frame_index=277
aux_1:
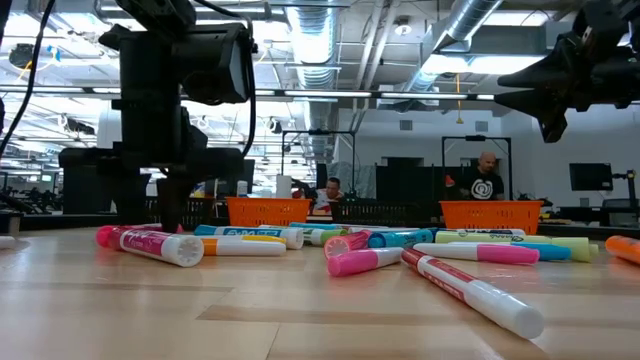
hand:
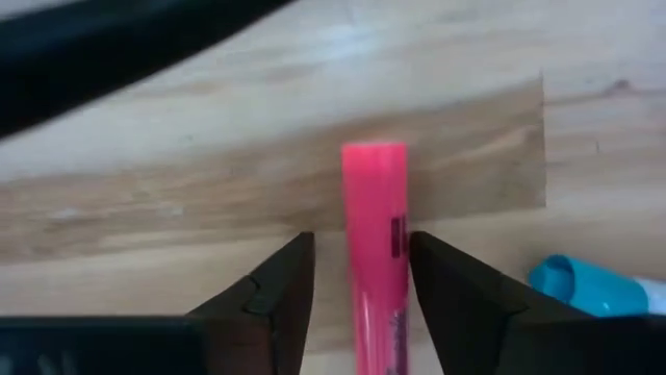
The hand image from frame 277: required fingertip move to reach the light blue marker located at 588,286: 0.065 m to the right, 0.005 m down, 0.013 m back
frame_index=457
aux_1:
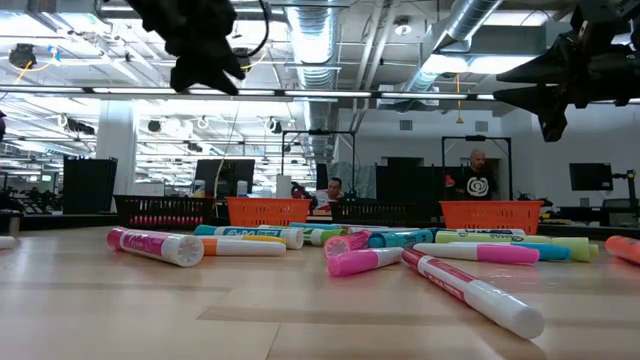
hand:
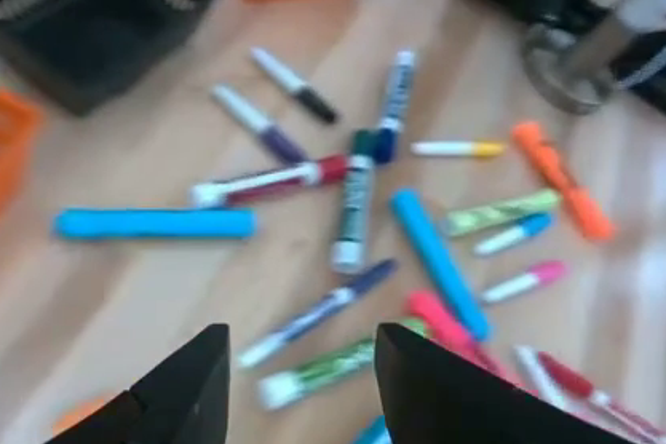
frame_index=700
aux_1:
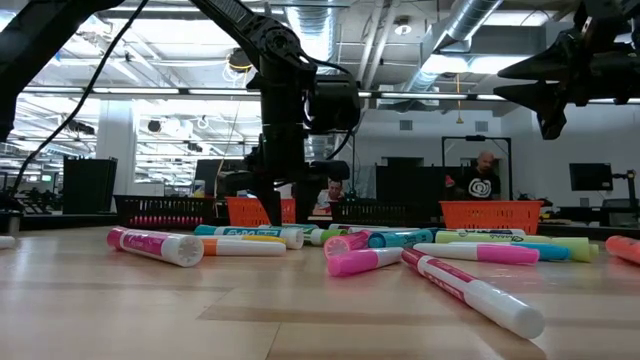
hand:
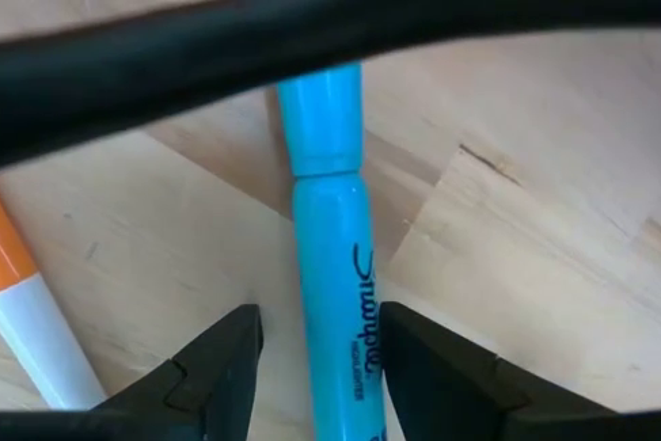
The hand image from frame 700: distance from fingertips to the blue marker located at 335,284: 0.020 m
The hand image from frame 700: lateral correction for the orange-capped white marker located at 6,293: Left
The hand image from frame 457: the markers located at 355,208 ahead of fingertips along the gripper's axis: 0.260 m
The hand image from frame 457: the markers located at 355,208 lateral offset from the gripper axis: 0.056 m to the right
